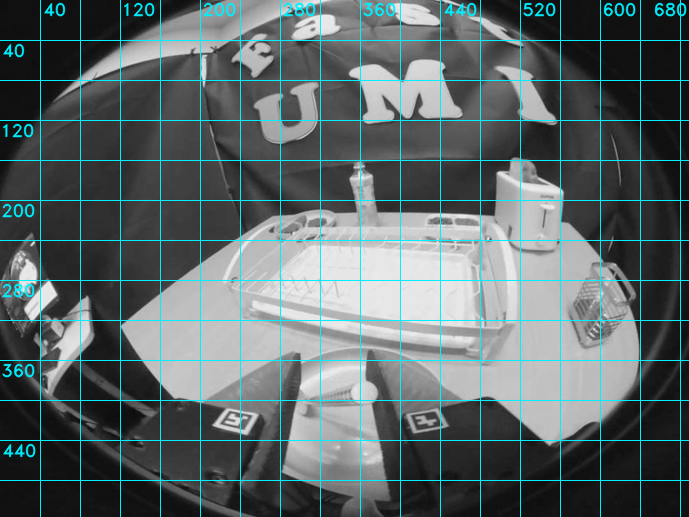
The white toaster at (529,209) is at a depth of 356 millimetres.
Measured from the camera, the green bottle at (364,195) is 564 millimetres away.
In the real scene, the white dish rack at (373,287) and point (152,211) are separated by 880 millimetres, point to point.
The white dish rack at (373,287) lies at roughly 397 millimetres from the camera.
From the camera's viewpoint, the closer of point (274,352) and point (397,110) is point (274,352).
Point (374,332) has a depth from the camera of 282 millimetres.
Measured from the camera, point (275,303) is 302 millimetres away.
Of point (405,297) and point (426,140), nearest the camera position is point (405,297).
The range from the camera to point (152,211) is 648 millimetres.
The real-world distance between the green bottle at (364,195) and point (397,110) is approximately 410 millimetres.
